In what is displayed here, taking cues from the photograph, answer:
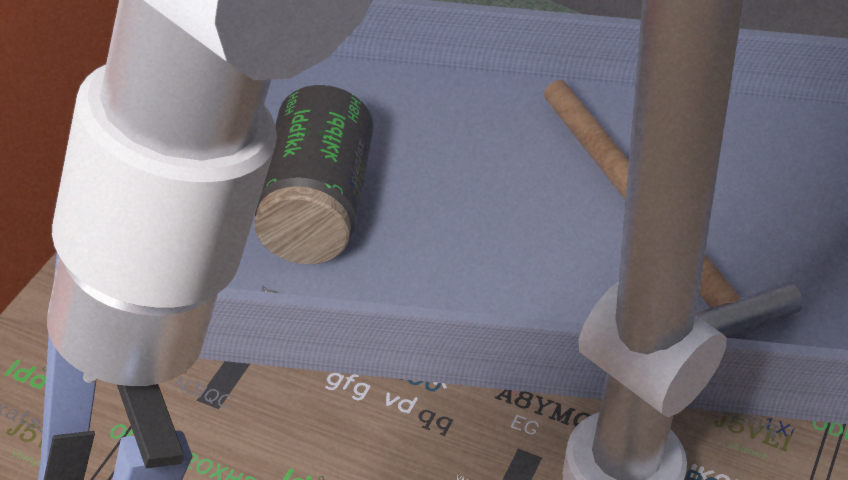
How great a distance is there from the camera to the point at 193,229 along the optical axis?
0.472m

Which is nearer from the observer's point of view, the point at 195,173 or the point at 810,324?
the point at 195,173

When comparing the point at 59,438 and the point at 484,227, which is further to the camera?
the point at 484,227

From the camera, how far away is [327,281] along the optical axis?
48.48 inches

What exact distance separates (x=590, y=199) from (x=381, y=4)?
275 millimetres

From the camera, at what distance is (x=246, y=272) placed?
123.5cm

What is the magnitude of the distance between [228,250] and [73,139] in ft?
0.203

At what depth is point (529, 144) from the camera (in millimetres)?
1363

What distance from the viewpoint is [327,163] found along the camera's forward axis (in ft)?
3.979

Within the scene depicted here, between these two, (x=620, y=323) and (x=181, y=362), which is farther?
(x=620, y=323)

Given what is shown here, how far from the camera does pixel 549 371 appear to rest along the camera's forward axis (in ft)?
3.741

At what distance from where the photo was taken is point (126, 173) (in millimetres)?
457

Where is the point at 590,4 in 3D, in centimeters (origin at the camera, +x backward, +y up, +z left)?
(-285.9, 45.6, -32.2)

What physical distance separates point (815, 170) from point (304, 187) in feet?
1.587

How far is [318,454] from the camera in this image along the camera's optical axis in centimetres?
111.0

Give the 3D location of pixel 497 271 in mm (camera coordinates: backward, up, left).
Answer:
(-1247, -27, -62)

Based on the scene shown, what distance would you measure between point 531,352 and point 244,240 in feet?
2.124
